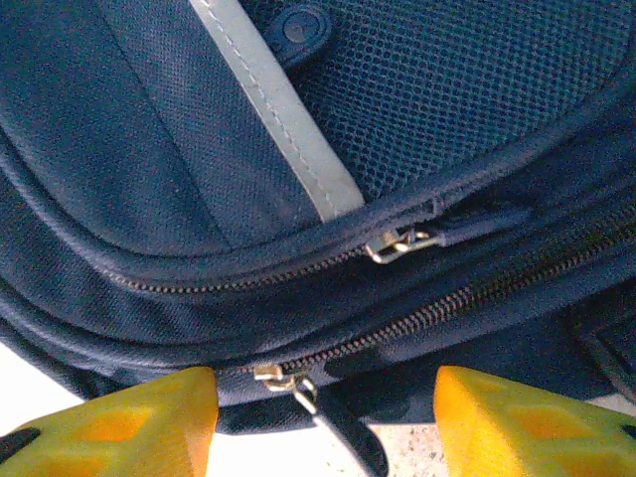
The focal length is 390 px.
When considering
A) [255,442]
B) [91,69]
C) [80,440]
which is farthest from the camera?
[255,442]

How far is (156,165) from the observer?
10.4cm

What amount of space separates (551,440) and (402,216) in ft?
0.164

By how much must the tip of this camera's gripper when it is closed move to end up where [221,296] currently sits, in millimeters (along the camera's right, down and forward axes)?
(-25, -21, 2)

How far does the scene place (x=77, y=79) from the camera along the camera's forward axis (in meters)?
0.110

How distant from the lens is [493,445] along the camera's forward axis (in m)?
0.064

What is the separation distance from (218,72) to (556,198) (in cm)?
9.3

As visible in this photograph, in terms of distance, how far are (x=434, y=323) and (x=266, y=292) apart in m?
0.042

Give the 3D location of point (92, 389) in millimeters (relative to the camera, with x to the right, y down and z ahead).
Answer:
(-69, 45, 117)

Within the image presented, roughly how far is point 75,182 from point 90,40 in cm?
4.8

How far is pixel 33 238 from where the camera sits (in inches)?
4.09

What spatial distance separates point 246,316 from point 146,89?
7.1 cm

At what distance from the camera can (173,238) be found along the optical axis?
9.5 cm

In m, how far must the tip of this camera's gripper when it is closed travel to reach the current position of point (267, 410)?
0.034

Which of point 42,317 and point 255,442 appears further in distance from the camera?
point 255,442

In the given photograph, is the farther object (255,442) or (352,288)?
(255,442)

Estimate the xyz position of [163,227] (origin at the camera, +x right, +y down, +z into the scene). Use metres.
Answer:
(-0.039, -0.004, 0.096)

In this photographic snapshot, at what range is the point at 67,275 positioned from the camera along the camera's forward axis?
103 millimetres

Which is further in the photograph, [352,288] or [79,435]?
[352,288]

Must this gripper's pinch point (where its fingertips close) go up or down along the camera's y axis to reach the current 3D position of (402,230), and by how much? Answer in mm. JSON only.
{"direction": "up", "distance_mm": 38}

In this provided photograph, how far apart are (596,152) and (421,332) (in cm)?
5.9

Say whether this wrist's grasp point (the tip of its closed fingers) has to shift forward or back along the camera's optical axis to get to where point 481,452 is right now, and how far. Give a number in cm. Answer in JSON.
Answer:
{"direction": "back", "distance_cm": 2.5}

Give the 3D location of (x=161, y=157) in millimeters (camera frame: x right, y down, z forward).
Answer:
(-43, -23, 105)

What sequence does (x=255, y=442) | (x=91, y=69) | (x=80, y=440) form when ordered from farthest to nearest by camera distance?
(x=255, y=442) → (x=91, y=69) → (x=80, y=440)

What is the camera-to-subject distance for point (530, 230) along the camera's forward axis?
9.2cm

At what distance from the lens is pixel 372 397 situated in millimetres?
115

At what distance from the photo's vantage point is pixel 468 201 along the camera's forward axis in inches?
3.65
